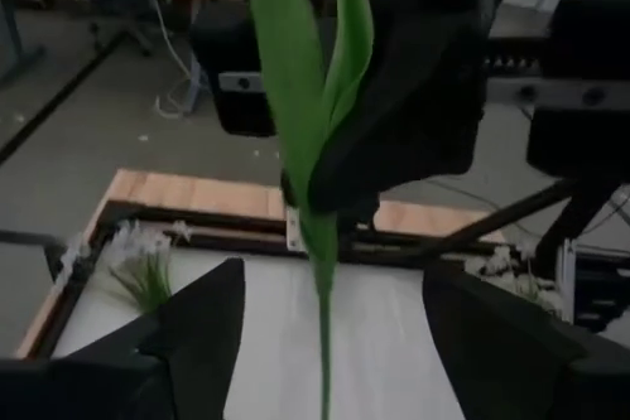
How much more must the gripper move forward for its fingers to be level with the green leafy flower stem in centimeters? 1.5
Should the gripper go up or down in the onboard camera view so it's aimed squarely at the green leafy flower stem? up
